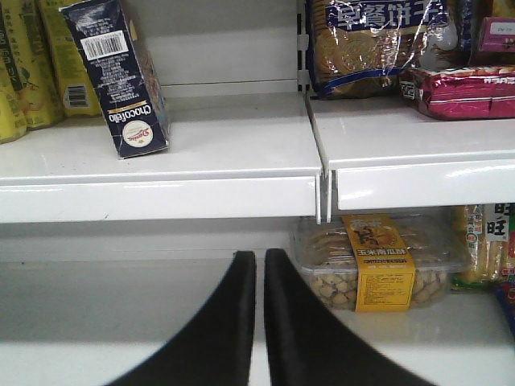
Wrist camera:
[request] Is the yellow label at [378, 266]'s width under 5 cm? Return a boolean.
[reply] False
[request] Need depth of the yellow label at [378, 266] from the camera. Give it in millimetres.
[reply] 524 mm or so.
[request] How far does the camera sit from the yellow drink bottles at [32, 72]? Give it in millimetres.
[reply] Approximately 445 mm.
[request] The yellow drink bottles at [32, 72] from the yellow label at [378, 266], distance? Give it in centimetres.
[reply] I'd say 48.0 cm.
